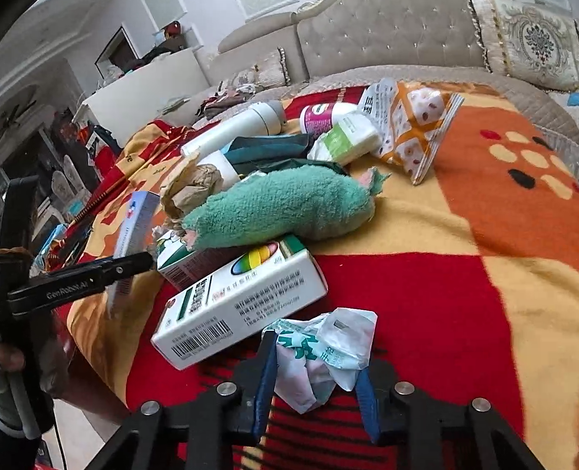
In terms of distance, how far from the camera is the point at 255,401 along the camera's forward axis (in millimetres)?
68

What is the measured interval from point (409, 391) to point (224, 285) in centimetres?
11.2

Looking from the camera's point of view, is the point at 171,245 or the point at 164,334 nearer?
the point at 164,334

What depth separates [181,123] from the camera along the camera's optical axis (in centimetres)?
162.1

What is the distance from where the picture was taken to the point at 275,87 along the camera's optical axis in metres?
1.569

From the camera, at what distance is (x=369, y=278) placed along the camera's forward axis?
0.152 m

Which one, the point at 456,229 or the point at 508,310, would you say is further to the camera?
the point at 456,229

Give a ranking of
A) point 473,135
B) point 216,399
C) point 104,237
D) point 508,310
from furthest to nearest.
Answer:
1. point 104,237
2. point 473,135
3. point 508,310
4. point 216,399

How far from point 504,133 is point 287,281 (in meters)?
0.319

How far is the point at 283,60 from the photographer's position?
1.500m

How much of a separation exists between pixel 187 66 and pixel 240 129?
219.7cm

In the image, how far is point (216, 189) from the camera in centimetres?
19.8

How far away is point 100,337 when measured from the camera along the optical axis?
0.216 metres

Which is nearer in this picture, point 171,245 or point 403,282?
point 403,282

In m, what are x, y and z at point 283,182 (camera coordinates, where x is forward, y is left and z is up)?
(0.157, 0.004, 0.033)

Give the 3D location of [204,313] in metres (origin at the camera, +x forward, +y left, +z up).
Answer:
(0.130, 0.046, -0.041)

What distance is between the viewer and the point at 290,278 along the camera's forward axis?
0.437ft

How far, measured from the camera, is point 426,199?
184 millimetres

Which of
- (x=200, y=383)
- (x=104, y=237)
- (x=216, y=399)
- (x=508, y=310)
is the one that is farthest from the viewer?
(x=104, y=237)

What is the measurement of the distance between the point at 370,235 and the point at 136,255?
0.194 meters

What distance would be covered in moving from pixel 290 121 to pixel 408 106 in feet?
0.985

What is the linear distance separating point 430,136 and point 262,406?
0.212 meters

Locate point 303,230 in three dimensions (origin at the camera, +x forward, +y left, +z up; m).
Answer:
(0.166, -0.009, 0.003)
